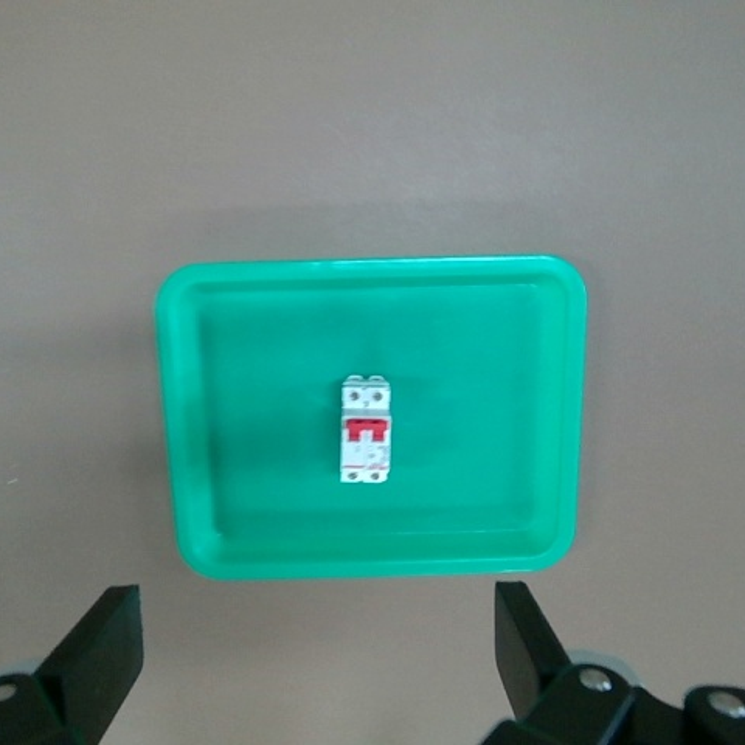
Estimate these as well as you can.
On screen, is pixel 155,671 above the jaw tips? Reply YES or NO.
NO.
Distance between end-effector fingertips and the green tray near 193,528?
That's about 371 millimetres.
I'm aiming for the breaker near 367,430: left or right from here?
Right, no doubt.
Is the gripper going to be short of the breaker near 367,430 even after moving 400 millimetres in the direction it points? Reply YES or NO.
NO.
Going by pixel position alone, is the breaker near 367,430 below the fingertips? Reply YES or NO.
NO.
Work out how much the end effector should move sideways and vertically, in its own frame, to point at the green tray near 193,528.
Shift 125 millimetres left and 109 millimetres down.
